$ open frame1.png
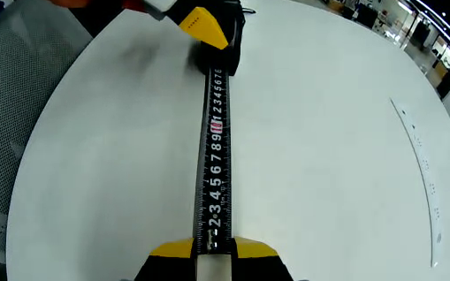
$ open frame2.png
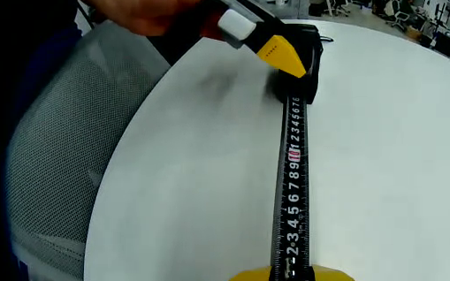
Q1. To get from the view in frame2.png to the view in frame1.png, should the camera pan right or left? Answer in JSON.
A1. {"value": "right"}

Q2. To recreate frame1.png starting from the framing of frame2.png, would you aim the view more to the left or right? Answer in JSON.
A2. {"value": "right"}

